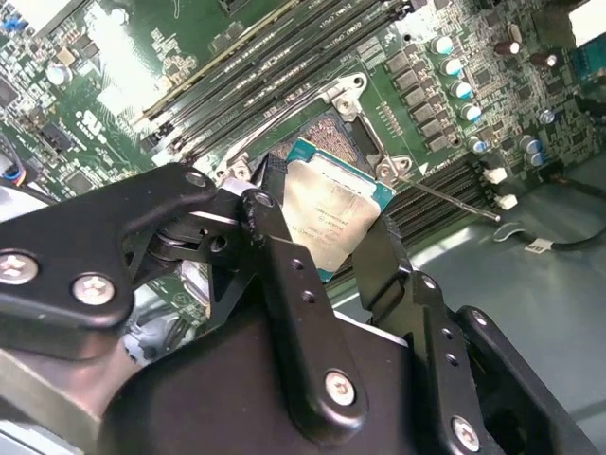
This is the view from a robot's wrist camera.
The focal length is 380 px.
How far does pixel <464, 414> lie from the point of view of this shot? Measure in millimeters. No need to be exact.
Answer: 72 millimetres.
How far does pixel <497, 347> lie from the point of view of this shot? Measure in millimeters. No need to be exact.
Answer: 103 millimetres.
How far does pixel <467, 176> lie from the point of view of this shot? Measure in millimeters. No need to be exact.
Answer: 228 millimetres.
How far does pixel <410, 391> lie from the point of view of this shot? Measure in millimeters. No need to be exact.
Answer: 80 millimetres.
How far does pixel <564, 228> lie from the point of view of this shot? Measure in millimeters. No need to be exact.
Answer: 205 millimetres.
How far does pixel <543, 100> lie from the point of view of this shot? Measure in millimeters. No need to be exact.
Answer: 212 millimetres.
